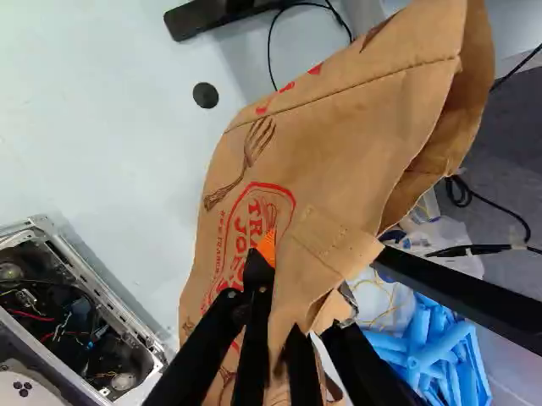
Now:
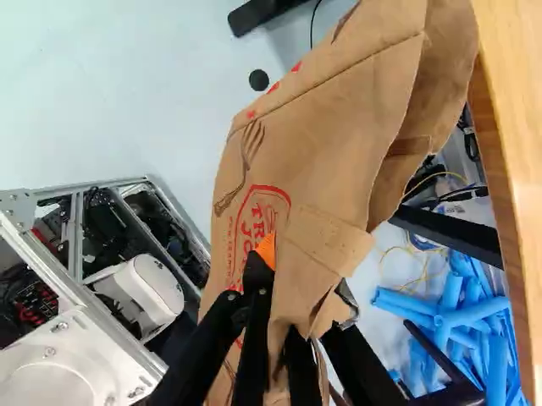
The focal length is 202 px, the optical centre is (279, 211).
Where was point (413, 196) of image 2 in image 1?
hidden
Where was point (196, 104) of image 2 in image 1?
[118, 119]
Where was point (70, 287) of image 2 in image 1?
out of view
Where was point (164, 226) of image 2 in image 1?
[59, 292]
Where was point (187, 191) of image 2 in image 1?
[103, 235]
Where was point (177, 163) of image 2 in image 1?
[87, 197]
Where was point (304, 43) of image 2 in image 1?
[261, 59]
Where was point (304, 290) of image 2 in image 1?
moved
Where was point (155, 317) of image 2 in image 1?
out of view
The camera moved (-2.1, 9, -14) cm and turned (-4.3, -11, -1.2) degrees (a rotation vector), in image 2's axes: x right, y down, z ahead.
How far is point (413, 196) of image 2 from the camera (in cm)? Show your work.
Match in image 1: hidden, so can't triangulate
Estimated depth ≈ 94.4 cm
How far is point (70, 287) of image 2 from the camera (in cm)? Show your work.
Match in image 1: out of view, so can't triangulate
Estimated depth ≈ 28.2 cm
